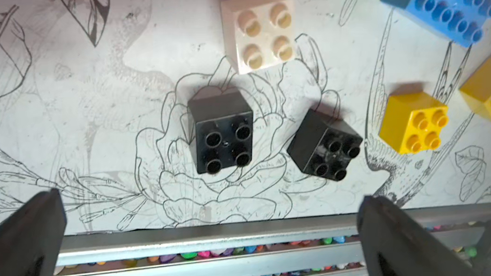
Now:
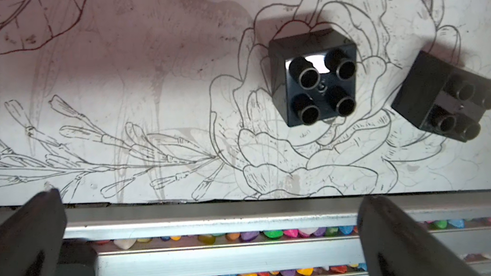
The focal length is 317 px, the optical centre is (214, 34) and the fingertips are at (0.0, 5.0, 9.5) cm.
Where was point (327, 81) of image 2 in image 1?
[229, 139]
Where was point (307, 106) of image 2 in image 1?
[212, 159]
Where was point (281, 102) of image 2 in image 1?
[194, 152]
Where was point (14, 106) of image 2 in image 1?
out of view
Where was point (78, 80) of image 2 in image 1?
[17, 133]
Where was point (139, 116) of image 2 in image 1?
[71, 162]
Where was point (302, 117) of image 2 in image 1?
[207, 167]
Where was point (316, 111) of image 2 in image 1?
[218, 163]
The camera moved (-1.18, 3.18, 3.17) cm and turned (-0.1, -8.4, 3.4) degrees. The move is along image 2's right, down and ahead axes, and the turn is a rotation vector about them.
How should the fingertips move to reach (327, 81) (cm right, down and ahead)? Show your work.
Same point in image 1: (229, 139)
Lens distortion: small, but non-square pixels can throw off triangulation
Depth ≈ 13.4 cm
Right of the camera = (x - centre x) × depth / focal length = (327 - 214) × 13.4 / 317 = 4.8 cm
Down from the camera = (y - centre y) × depth / focal length = (81 - 34) × 13.4 / 317 = 2.0 cm
From the fingertips = (right, down, depth) - fingertips = (4.8, 2.0, 13.4) - (0.0, 5.0, 9.5) = (4.8, -3.0, 3.9) cm
Would the fingertips close on that exact spot? no
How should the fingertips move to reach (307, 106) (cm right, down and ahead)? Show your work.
Same point in image 1: (212, 159)
Lens distortion: small, but non-square pixels can throw off triangulation
Depth ≈ 13.0 cm
Right of the camera ≈ 3.8 cm
Down from the camera ≈ 2.8 cm
From the fingertips = (right, down, depth) - fingertips = (3.8, 2.8, 13.0) - (0.0, 5.0, 9.5) = (3.8, -2.2, 3.5) cm
Would the fingertips close on that exact spot? no
